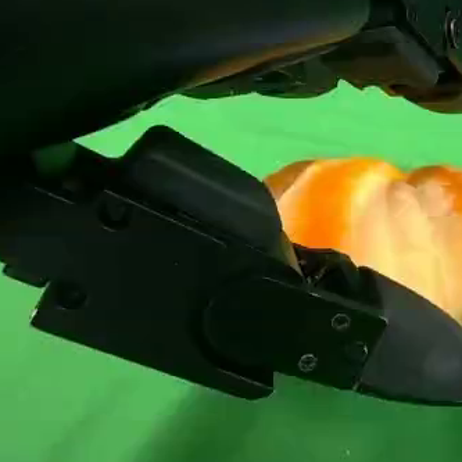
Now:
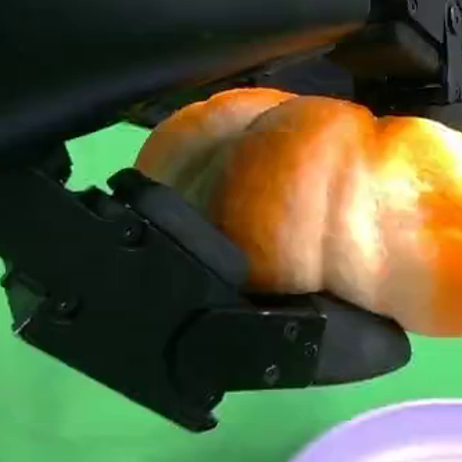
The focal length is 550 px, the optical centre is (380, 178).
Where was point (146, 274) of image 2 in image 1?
on the gripper
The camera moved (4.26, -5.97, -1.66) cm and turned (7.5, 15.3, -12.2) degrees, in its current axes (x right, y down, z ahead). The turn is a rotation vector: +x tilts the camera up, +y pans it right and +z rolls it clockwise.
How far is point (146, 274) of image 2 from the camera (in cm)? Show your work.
In image 1: it moves with the camera, so can't triangulate
Depth by eye: about 8.0 cm
